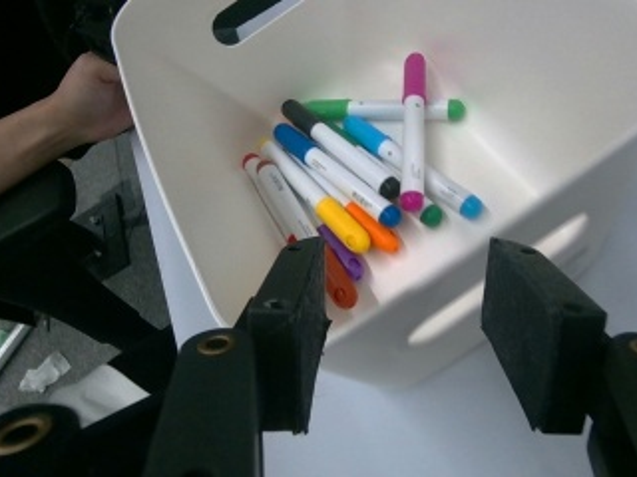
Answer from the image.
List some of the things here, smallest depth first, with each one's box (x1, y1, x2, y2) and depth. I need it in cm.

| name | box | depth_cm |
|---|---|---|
| orange marker | [303, 167, 400, 252] | 28.0 |
| yellow marker | [261, 139, 370, 254] | 28.2 |
| green marker | [418, 197, 444, 229] | 28.2 |
| purple marker | [317, 225, 364, 282] | 28.4 |
| magenta marker | [400, 54, 426, 213] | 31.7 |
| blue marker | [342, 115, 484, 219] | 31.8 |
| blue marker | [273, 123, 402, 227] | 32.5 |
| green marker | [303, 99, 466, 121] | 34.4 |
| crumpled white tissue | [18, 352, 72, 394] | 121.4 |

